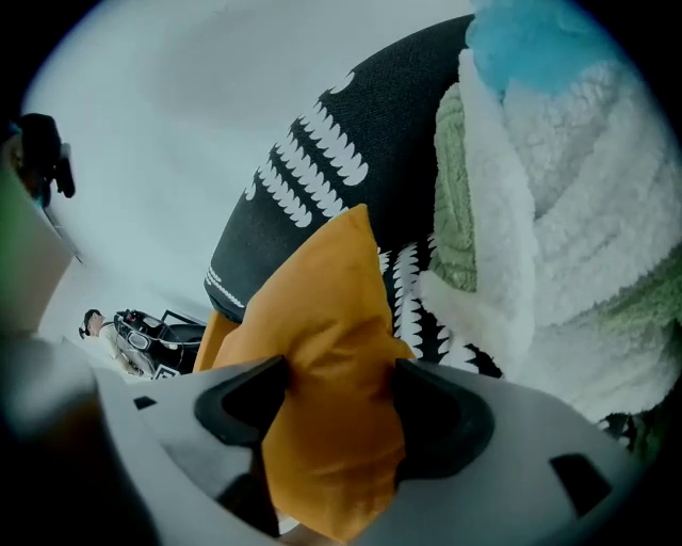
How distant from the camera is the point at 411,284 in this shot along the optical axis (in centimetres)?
24.6

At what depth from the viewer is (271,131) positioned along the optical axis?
238mm

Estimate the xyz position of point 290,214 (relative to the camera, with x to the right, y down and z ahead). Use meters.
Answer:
(-0.103, -0.125, 0.309)

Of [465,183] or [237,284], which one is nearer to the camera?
[465,183]

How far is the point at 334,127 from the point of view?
187mm

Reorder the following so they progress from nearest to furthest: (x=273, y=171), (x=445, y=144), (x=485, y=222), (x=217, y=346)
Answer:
1. (x=485, y=222)
2. (x=445, y=144)
3. (x=273, y=171)
4. (x=217, y=346)

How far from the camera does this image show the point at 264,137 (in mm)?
246

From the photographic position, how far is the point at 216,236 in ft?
1.468

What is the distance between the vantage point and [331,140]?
200mm

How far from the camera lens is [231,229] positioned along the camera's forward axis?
383mm

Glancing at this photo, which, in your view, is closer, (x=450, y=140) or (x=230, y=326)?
(x=450, y=140)

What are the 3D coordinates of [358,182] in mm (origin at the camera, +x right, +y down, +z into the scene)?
(28, -149, 236)

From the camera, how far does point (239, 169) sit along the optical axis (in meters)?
0.297

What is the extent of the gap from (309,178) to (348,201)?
0.258 feet

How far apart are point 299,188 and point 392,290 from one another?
24.6 cm

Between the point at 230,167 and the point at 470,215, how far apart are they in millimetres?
457

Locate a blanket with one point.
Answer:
[565,214]

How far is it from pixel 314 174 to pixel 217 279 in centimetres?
62.5

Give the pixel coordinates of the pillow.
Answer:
(321, 310)
